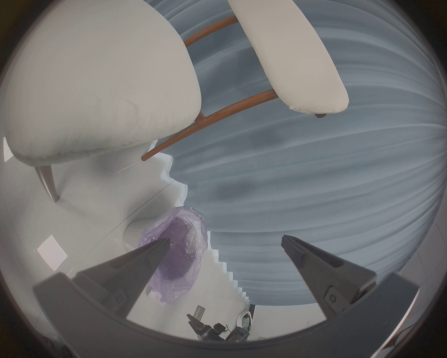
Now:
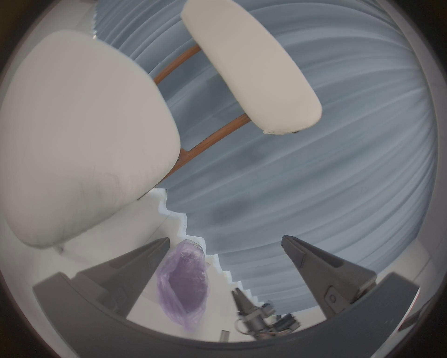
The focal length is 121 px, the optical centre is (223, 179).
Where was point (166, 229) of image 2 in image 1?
[165, 196]
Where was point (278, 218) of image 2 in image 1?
[278, 208]
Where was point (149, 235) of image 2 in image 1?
[148, 198]
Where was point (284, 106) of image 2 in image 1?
[315, 88]
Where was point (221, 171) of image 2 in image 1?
[233, 146]
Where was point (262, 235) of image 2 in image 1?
[259, 221]
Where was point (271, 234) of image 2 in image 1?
[269, 221]
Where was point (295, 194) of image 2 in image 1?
[301, 186]
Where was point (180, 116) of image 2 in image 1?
[203, 83]
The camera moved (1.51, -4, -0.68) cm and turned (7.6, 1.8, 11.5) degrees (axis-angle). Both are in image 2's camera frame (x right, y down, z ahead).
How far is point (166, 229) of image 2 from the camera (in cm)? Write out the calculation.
In image 1: (165, 196)
Lens distortion: too large to triangulate
Depth by eye ≈ 60.5 cm
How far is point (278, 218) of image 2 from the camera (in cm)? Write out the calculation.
In image 1: (278, 208)
Lens distortion: small
With the camera's turn undone = (278, 208) rotated by (-7.6, -1.8, -11.5) degrees = (282, 213)
Disparity in y = 213 − 218 = -5 px, too small to triangulate
Depth by eye ≈ 58.2 cm
